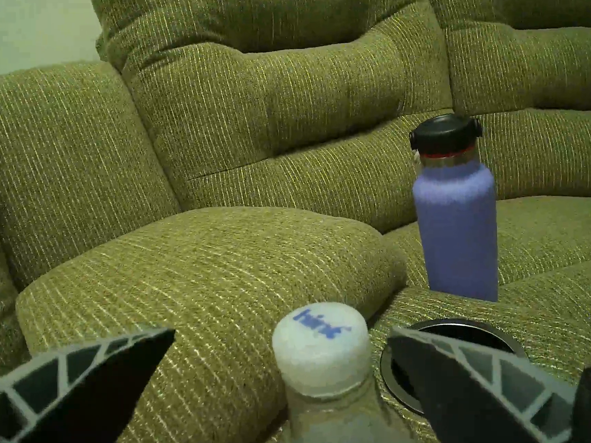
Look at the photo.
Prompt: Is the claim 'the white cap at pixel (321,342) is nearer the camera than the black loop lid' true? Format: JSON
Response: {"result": "yes"}

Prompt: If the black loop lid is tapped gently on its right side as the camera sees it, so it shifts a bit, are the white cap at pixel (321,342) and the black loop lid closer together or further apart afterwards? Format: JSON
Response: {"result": "closer together"}

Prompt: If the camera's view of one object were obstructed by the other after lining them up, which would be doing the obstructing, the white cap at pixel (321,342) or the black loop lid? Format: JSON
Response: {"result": "the white cap"}

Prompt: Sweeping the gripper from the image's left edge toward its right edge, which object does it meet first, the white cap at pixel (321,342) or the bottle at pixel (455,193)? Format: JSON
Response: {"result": "the white cap"}

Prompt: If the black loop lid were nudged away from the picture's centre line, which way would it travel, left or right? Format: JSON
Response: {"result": "right"}

